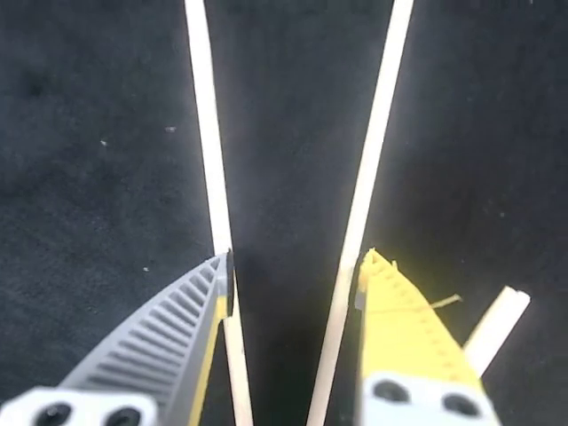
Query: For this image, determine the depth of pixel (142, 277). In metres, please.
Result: 0.125 m
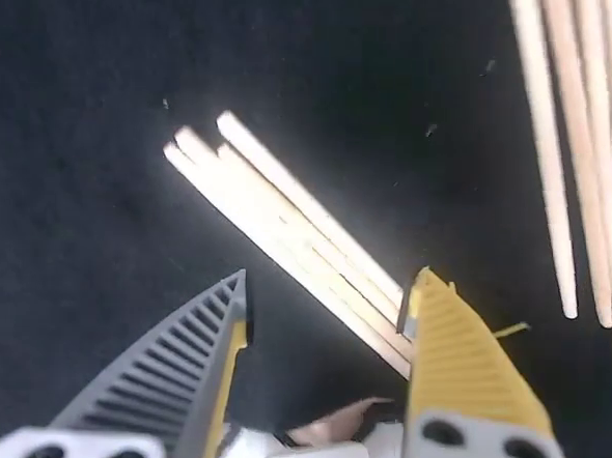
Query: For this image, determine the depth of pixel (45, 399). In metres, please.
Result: 0.188 m
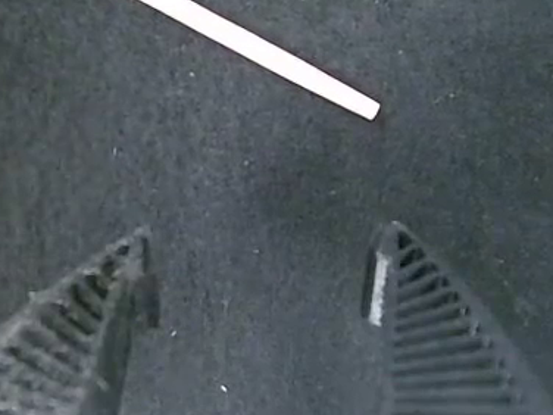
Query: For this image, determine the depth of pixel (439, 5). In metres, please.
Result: 0.175 m
